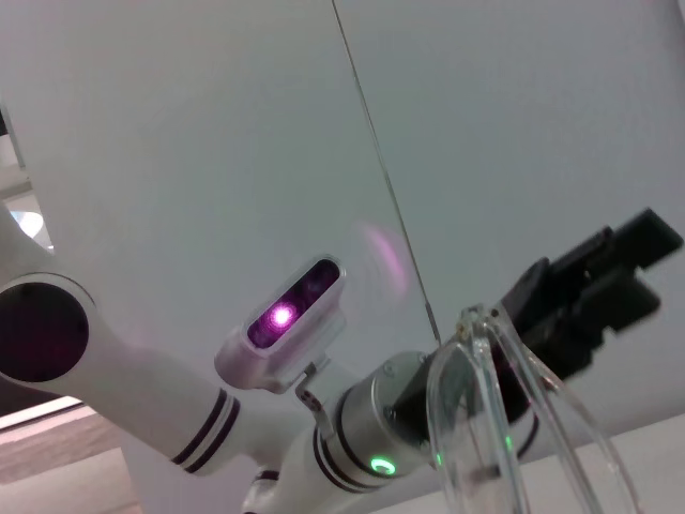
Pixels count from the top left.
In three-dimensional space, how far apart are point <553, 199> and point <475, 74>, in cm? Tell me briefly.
Going straight from point <553, 199> to point <475, 74> covers 16.7 cm.

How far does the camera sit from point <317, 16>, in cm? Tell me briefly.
Point <317, 16> lies at roughly 71.9 cm from the camera.

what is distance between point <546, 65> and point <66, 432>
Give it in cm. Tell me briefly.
From point <546, 65> to point <66, 432> it is 465.1 cm.

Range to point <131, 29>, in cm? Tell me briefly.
In camera coordinates, point <131, 29> has a depth of 71.4 cm.

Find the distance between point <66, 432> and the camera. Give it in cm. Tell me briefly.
The camera is separated from point <66, 432> by 457.5 cm.

